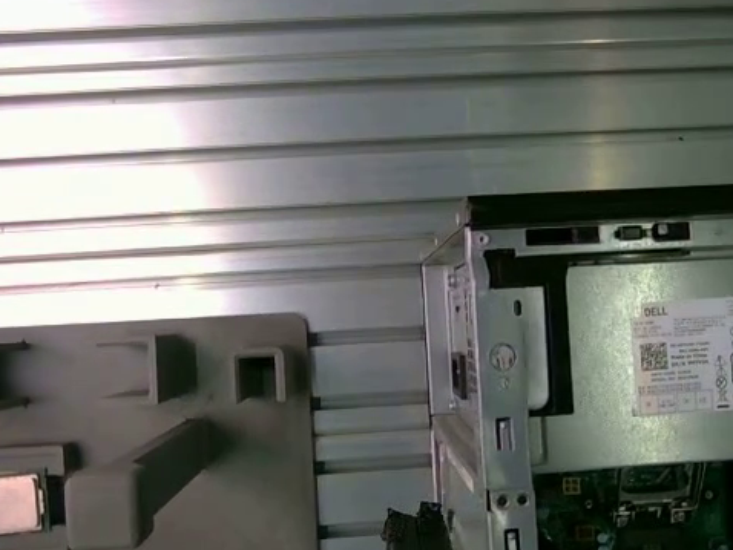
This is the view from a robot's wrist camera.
[INFO] 3D dist the spot at pixel (x=178, y=224) to the spot at pixel (x=272, y=316) (mm): 83
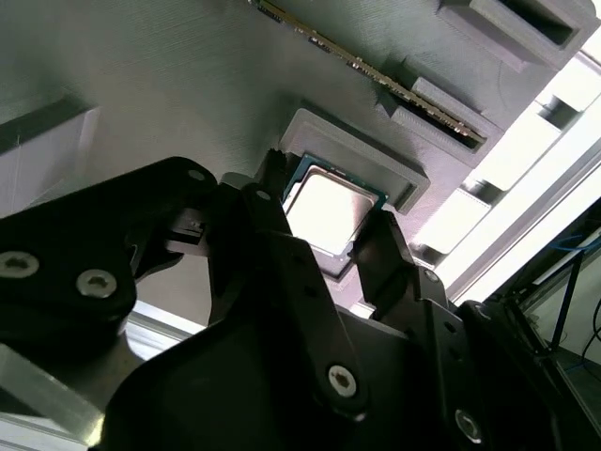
[INFO] 3D dist the spot at pixel (x=207, y=117) to the spot at pixel (x=132, y=136) (mm): 32
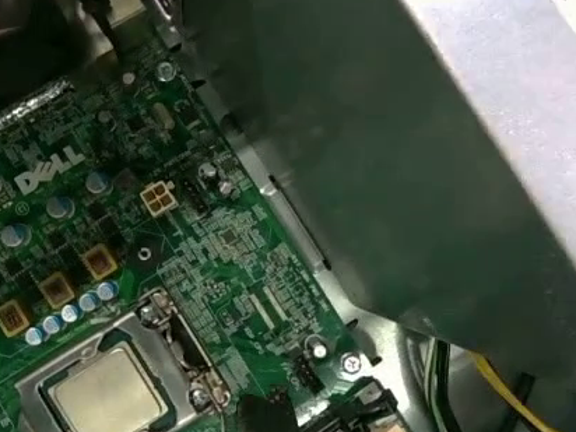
[INFO] 3D dist the spot at pixel (x=239, y=160) to the spot at pixel (x=210, y=176) (mm): 15
